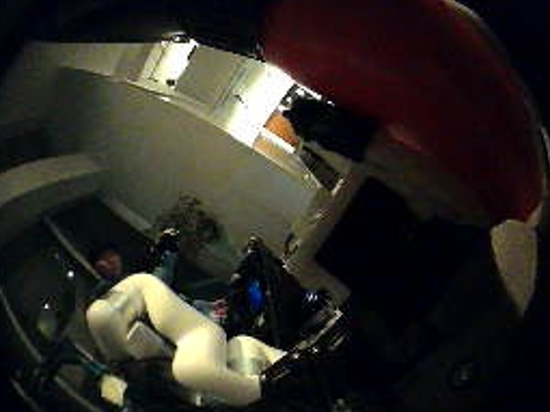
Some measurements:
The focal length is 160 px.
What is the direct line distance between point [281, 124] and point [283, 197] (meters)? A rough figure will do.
4.1 m
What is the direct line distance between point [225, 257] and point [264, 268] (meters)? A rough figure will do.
1.5 m
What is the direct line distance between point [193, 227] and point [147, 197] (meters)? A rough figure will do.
0.8 m
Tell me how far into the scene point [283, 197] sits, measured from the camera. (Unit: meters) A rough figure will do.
1.9 m
